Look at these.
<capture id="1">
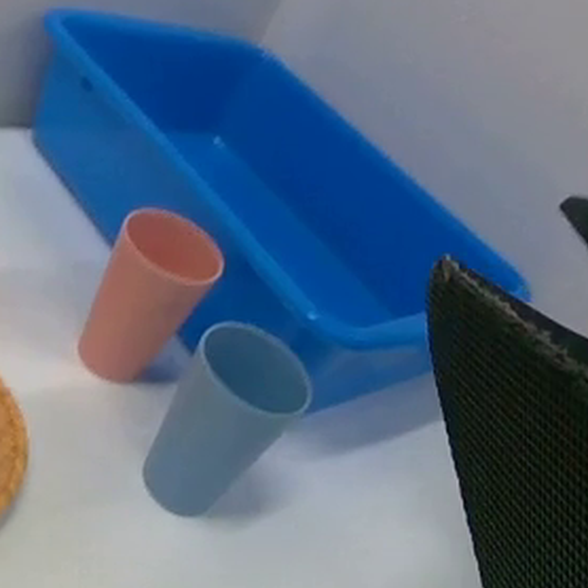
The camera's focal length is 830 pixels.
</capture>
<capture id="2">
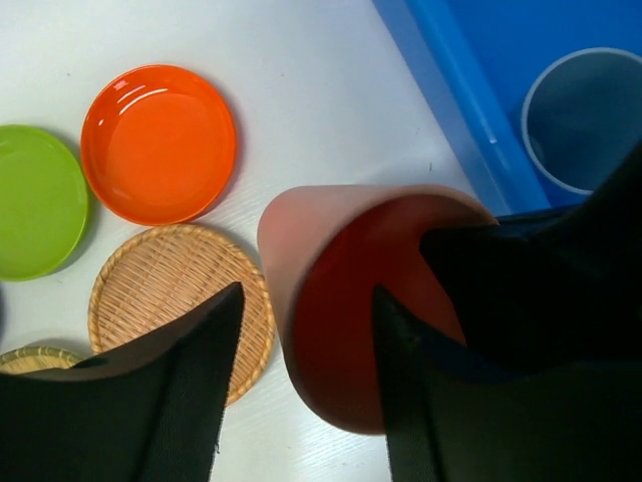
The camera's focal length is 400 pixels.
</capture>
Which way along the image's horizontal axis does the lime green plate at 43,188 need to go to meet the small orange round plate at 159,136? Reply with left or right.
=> right
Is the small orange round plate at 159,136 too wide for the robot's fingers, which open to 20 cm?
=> no
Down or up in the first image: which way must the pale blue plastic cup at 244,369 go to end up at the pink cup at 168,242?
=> up
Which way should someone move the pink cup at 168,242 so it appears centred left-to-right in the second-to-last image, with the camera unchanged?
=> right
